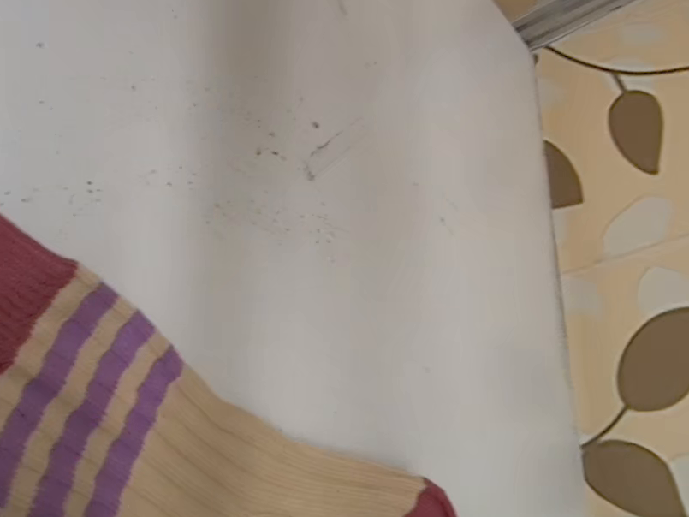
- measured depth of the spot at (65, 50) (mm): 232
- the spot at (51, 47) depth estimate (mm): 227
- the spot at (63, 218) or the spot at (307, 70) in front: spot at (63, 218)
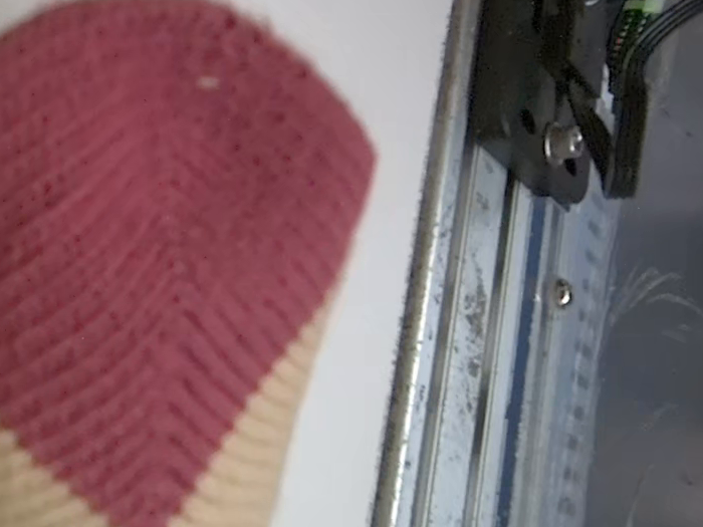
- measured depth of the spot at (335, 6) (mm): 178
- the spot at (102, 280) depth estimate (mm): 49
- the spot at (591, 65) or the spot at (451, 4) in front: spot at (451, 4)
